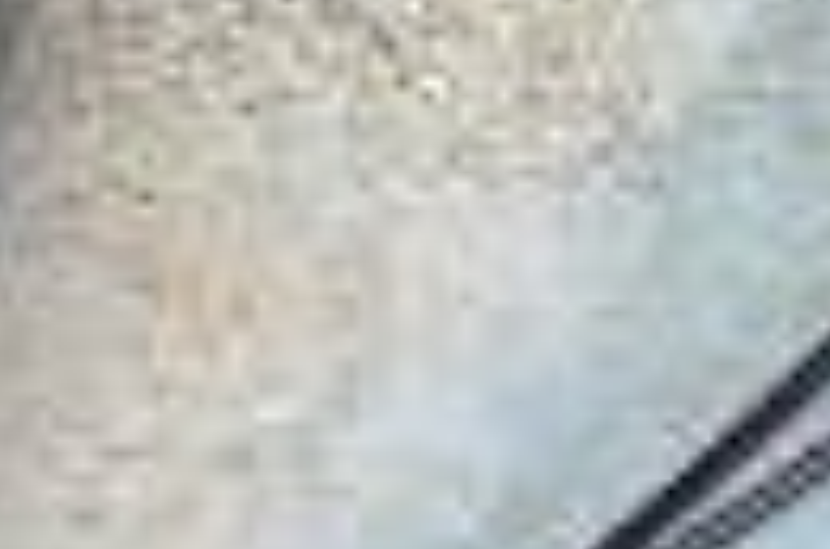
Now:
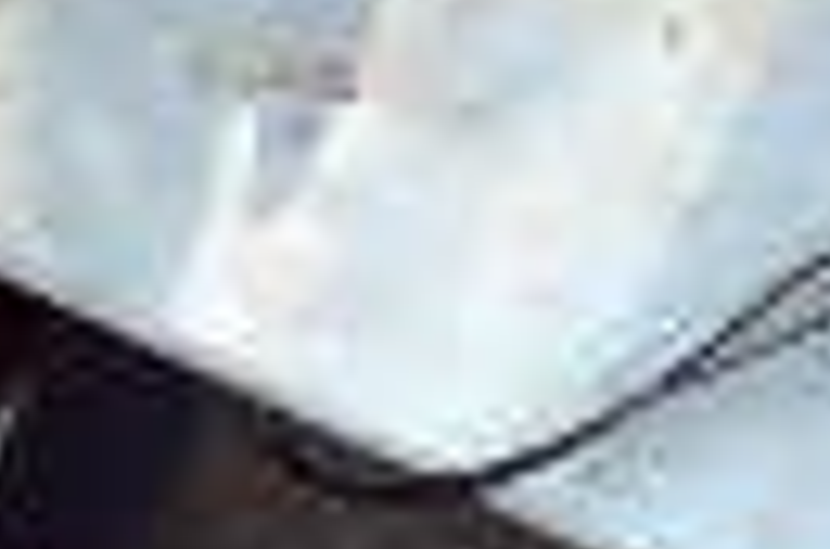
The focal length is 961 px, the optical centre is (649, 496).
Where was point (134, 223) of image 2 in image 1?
out of view
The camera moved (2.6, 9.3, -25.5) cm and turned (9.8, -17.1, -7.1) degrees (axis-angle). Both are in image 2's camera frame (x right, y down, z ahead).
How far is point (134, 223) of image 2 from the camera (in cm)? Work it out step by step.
Same point in image 1: out of view, so can't triangulate
Depth by eye ~ 33.2 cm
